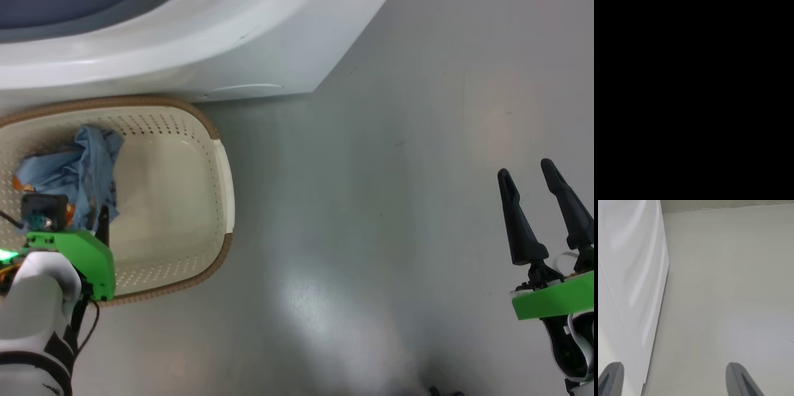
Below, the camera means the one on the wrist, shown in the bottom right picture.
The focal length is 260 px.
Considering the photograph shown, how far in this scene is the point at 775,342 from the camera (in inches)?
19.13

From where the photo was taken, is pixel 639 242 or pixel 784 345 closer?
pixel 639 242

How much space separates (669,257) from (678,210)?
25.3 centimetres

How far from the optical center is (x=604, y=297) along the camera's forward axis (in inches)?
11.00

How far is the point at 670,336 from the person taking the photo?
1.694 feet

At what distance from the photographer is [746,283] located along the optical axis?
0.62 m

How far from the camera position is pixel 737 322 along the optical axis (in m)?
0.53

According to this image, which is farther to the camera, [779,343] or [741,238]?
[741,238]

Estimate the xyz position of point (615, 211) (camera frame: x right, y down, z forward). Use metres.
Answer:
(-0.098, -0.104, 0.320)

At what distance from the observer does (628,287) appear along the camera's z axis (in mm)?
361

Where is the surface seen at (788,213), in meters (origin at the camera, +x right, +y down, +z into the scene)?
(0.282, -0.254, 0.862)

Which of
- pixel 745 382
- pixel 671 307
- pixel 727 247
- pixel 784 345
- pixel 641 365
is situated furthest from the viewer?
pixel 727 247

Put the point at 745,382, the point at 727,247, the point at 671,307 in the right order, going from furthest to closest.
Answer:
the point at 727,247
the point at 671,307
the point at 745,382

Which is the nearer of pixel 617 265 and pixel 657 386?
pixel 617 265

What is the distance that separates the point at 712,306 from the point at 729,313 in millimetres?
42

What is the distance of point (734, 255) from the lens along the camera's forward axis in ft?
2.35

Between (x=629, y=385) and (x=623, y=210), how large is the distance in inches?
9.46

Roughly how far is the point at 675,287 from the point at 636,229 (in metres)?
0.24

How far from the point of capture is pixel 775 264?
2.196 feet

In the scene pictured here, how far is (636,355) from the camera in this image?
0.38 m

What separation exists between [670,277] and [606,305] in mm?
386

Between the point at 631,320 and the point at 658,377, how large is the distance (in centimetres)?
13.7

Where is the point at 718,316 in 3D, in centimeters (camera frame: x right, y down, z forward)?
(4.6, 4.1, 55.0)
